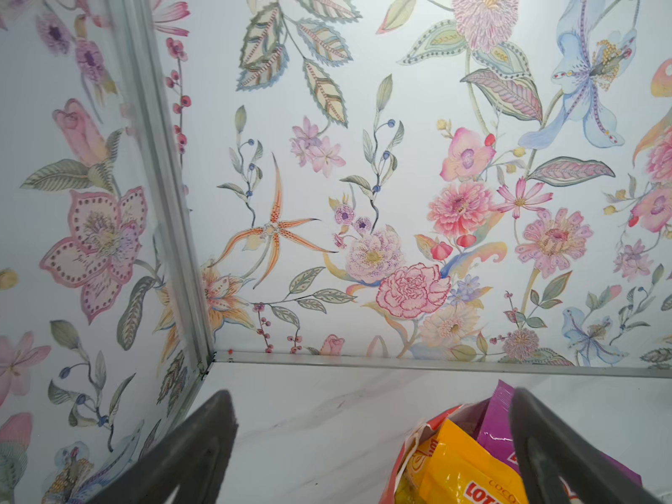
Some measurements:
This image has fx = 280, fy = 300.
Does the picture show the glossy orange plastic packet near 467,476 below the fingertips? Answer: Yes.
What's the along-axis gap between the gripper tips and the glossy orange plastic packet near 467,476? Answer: The glossy orange plastic packet near 467,476: 2.1 inches.
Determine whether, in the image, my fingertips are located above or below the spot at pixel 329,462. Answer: The fingertips appear above the spot at pixel 329,462 in the image.
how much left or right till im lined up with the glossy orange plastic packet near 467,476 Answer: My estimate is 2.8 inches to the right.
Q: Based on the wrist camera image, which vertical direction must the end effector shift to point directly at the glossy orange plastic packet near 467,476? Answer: It has to go down to point at the glossy orange plastic packet near 467,476.
